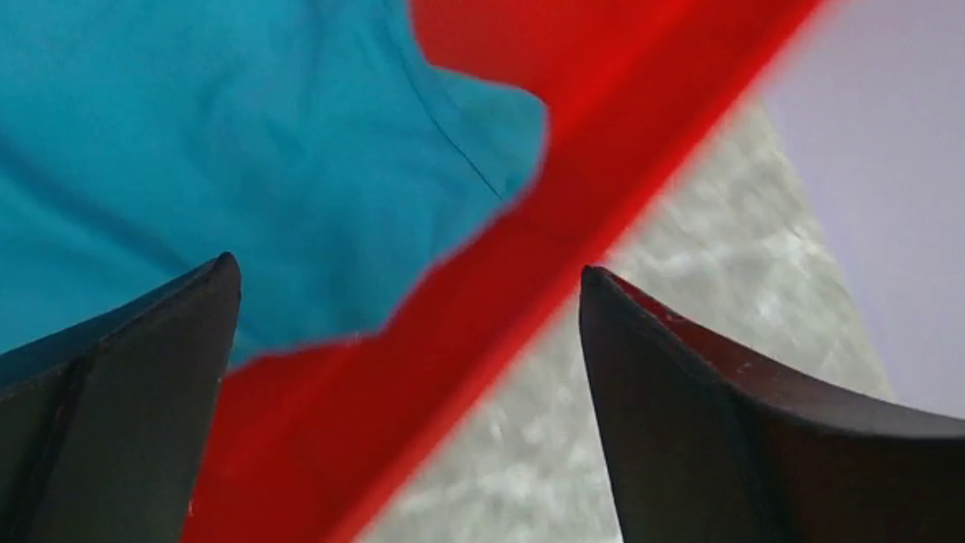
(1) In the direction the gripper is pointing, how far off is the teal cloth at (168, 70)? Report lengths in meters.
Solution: 0.092 meters
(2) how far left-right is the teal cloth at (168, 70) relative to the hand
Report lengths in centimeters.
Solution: left by 8.6 centimeters
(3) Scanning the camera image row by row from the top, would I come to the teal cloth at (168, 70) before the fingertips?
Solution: yes
